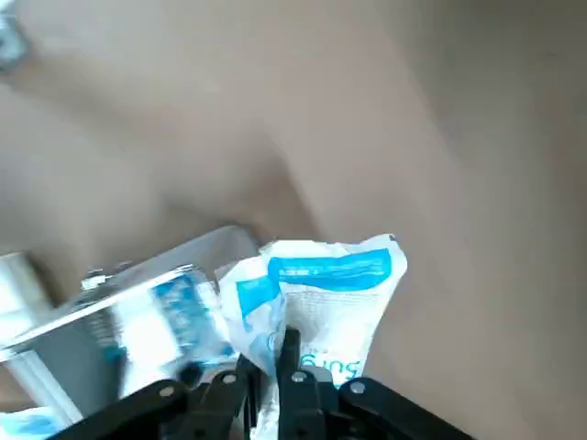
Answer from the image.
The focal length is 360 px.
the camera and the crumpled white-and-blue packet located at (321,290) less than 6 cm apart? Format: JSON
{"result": false}
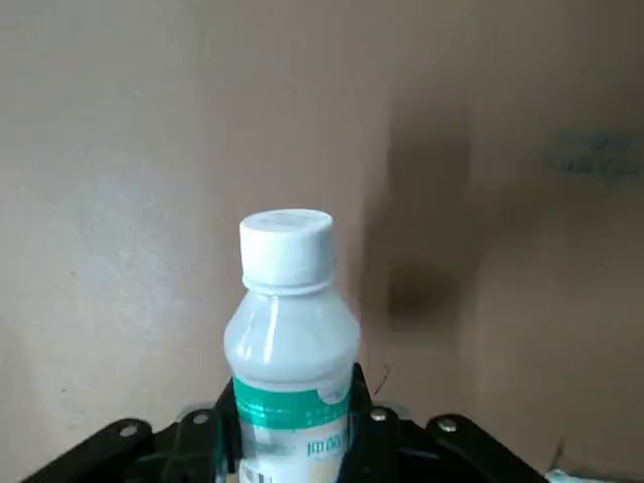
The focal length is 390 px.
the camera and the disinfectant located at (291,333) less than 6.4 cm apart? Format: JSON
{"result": false}
